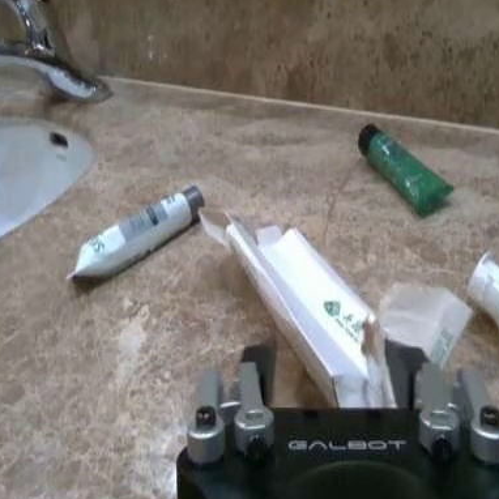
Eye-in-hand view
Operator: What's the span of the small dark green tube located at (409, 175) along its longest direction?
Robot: around 0.096 m
